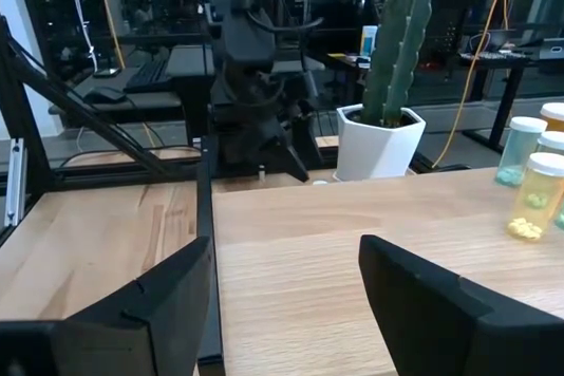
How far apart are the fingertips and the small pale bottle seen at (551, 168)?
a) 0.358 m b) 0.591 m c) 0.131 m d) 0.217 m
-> d)
